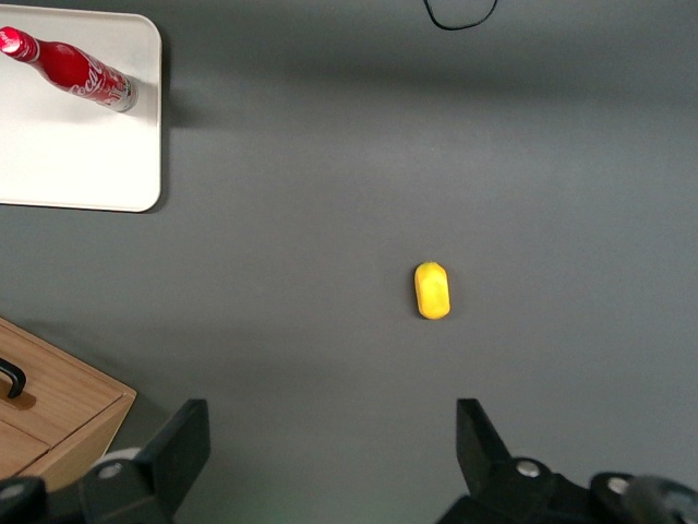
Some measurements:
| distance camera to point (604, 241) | 61.9 cm |
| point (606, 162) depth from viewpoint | 60.4 cm |
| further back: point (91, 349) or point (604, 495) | point (91, 349) |
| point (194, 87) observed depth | 58.6 cm |
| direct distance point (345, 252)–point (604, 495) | 53.8 cm |
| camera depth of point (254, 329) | 63.1 cm |
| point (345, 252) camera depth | 61.7 cm |
